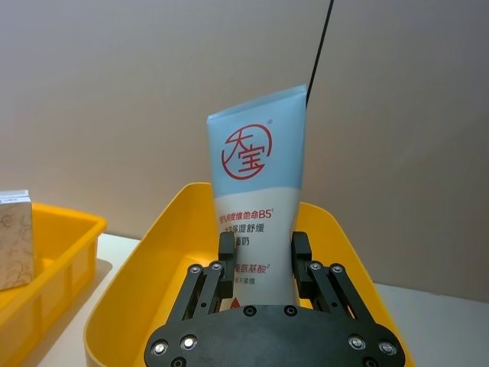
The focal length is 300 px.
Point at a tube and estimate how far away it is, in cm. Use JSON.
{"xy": [255, 135], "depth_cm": 16.2}
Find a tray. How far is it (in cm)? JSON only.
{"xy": [134, 305], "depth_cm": 24.5}
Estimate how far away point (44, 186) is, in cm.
44.2
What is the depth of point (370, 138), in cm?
41.0
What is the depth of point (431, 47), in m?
0.370
